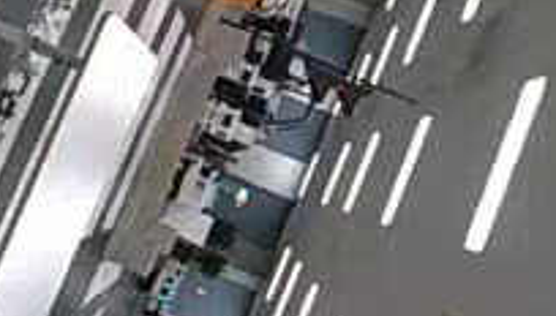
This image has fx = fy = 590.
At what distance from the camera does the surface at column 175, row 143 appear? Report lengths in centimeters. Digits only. 751.4
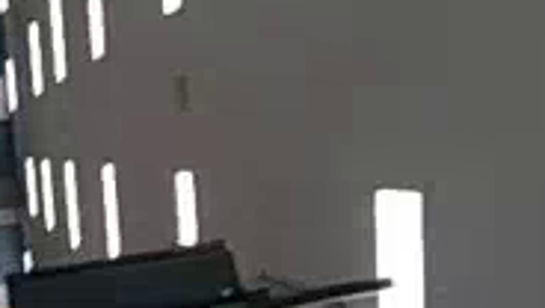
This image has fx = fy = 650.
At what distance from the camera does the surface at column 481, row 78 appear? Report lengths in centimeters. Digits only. 221.6
